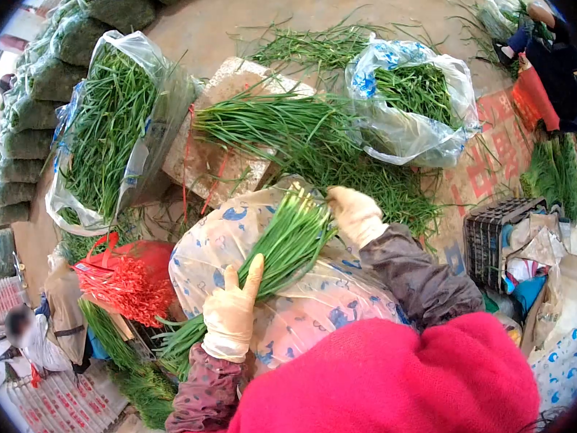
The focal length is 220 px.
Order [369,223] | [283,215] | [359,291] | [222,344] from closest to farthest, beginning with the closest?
[222,344]
[359,291]
[369,223]
[283,215]

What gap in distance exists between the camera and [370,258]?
34.8cm

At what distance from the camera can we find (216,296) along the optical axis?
12.05 inches

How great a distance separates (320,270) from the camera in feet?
1.228

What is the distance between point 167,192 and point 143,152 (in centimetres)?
70.2

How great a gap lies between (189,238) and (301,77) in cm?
77.6

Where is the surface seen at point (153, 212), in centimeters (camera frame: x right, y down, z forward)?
(-65.4, -2.1, 94.2)

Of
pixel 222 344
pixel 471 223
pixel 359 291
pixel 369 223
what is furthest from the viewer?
pixel 471 223

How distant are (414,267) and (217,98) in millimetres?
656

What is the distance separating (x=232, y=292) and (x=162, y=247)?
30.61 inches

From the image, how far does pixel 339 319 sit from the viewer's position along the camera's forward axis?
0.949 ft

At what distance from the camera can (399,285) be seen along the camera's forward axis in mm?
313

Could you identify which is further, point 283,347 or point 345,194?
point 345,194

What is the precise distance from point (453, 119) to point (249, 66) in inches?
28.17

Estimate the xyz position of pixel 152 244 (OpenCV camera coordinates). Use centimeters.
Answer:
(-63.3, 12.9, 88.9)

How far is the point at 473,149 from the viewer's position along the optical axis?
76.3 centimetres

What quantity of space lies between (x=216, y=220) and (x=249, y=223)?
0.230ft

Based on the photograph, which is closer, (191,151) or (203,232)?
(203,232)

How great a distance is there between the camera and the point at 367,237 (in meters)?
0.357

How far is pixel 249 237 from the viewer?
41.4 cm

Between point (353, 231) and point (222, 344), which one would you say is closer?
point (222, 344)

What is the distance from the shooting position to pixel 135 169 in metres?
0.435

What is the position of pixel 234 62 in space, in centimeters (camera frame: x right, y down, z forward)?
(-16.9, -48.5, 56.4)
